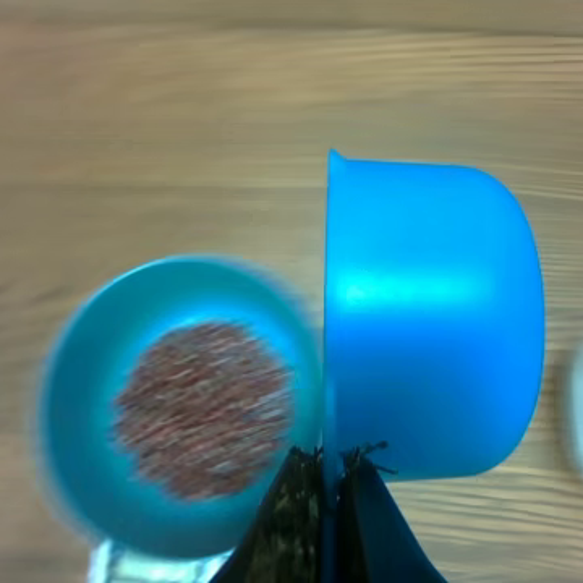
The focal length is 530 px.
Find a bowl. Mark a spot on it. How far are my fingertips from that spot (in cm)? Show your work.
Where the fingertips would meet: pixel (341, 481), depth ≈ 9.5 cm
Bowl: pixel (178, 292), depth ≈ 33.7 cm
Forward = object depth − fingertip depth = 33.7 − 9.5 = 24.2 cm
Right of the fingertips ≈ -10.5 cm
Down from the fingertips ≈ -3.3 cm
Total distance = √(forward² + right² + down²) = √(24.2² + (-10.5)² + (-3.3)²) = 26.6 cm
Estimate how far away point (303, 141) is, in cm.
44.3
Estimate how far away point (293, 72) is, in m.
0.460
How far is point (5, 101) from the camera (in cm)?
45.2
